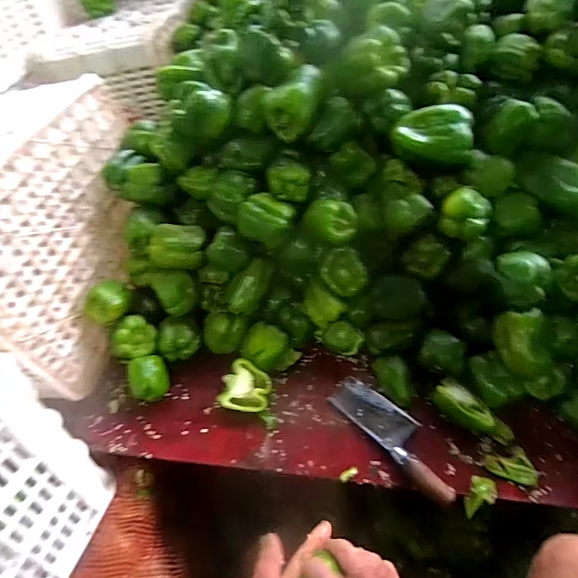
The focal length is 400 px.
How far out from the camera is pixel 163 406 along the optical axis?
0.652 metres

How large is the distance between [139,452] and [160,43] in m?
0.805

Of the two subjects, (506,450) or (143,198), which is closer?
(506,450)

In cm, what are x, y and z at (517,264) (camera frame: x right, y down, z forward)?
(33.2, -3.5, 56.4)

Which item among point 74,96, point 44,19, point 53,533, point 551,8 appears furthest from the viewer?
point 44,19

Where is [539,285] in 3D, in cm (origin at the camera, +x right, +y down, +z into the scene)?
(35.8, -0.6, 55.6)

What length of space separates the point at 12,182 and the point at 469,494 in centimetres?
75.1

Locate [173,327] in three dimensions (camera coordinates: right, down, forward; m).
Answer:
(-0.187, 0.063, 0.676)

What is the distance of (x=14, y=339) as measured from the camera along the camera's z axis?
0.544m

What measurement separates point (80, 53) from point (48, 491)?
2.743 ft

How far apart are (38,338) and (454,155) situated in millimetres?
661

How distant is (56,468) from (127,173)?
44.7cm

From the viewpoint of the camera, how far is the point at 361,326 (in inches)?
26.95

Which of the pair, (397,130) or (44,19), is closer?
(397,130)

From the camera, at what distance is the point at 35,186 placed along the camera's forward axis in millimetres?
608

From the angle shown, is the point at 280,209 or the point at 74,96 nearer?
the point at 280,209

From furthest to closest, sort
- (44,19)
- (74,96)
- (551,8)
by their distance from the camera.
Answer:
(44,19) → (74,96) → (551,8)

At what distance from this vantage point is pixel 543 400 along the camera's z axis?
1.968 feet

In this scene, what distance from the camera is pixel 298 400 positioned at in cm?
64.0

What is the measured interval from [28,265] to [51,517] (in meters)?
0.329

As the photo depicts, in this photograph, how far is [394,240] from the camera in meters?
0.642

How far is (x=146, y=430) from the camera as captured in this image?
624 millimetres

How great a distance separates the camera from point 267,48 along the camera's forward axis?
2.031 feet
